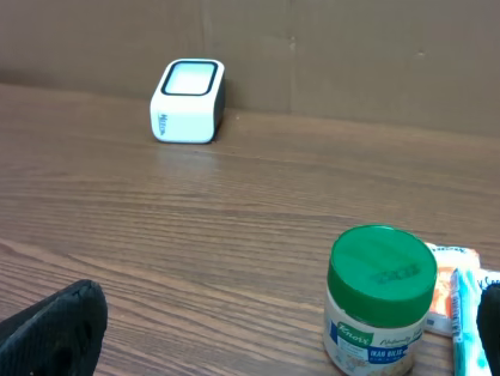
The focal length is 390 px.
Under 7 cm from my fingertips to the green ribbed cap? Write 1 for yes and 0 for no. 0
